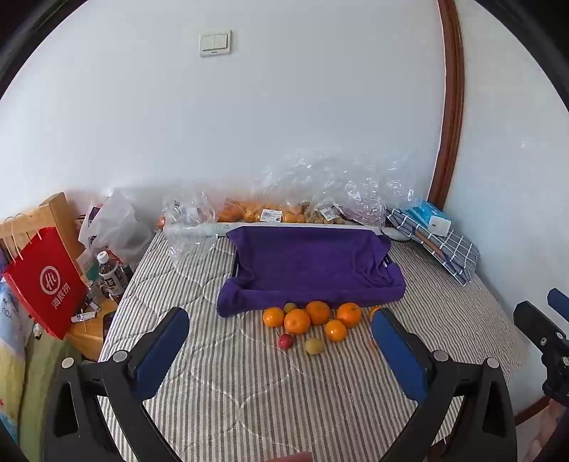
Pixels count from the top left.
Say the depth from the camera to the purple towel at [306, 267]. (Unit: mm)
454 millimetres from the camera.
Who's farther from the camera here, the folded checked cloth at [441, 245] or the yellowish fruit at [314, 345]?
The folded checked cloth is the more distant one.
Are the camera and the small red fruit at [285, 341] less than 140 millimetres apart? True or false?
False.
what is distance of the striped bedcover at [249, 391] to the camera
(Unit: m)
Approximately 0.244 metres.
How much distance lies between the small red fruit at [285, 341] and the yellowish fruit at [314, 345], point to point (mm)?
Close to 44 millimetres.
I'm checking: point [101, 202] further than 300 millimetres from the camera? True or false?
True.
